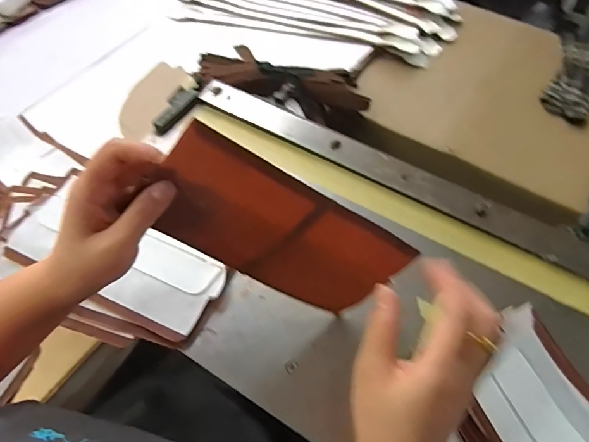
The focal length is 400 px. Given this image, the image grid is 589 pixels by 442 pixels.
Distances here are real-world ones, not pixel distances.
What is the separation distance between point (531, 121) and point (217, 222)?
722 millimetres

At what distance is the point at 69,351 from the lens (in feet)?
1.577

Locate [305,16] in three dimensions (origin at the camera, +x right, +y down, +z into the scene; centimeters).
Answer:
(2.3, -46.1, 89.8)

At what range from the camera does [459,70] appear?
2.728 feet

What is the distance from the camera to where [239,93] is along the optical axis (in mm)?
546

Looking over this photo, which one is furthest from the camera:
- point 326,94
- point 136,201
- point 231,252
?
point 326,94

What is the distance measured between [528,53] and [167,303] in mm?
866

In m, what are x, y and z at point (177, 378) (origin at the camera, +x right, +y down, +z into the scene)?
(-0.164, 0.219, 0.542)

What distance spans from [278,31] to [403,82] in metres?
0.297

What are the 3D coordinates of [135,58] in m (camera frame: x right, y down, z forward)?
(-0.356, -0.361, 0.861)

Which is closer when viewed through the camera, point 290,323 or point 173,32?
point 290,323

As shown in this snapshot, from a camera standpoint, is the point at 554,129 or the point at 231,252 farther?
the point at 554,129

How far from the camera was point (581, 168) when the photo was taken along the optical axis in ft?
2.448

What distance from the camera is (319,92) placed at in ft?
2.337

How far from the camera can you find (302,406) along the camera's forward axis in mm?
354

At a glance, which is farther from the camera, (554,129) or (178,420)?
(554,129)

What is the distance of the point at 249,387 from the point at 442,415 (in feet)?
0.618

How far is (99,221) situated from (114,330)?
17.2 cm

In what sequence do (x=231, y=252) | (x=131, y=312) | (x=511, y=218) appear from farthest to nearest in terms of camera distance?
(x=511, y=218)
(x=131, y=312)
(x=231, y=252)

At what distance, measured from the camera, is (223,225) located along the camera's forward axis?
0.945 ft

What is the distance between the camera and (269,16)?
3.029ft

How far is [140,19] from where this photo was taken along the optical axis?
909 millimetres

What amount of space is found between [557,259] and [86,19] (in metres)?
1.049
